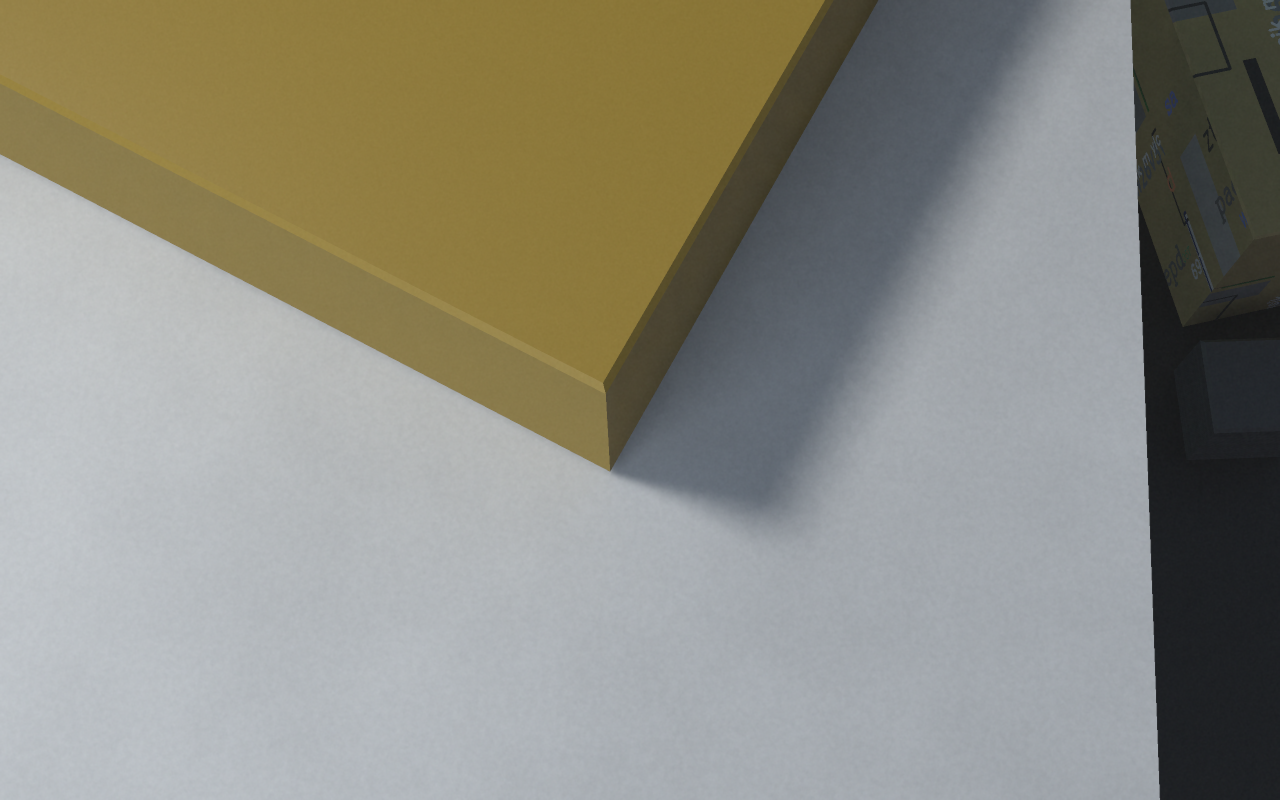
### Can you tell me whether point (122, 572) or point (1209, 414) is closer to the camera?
Point (122, 572)

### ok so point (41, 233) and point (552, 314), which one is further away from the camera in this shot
Point (41, 233)

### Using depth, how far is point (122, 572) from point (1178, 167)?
494 mm

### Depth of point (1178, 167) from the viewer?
629 mm

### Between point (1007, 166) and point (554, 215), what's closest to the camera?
Point (554, 215)

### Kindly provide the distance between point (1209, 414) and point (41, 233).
470 mm

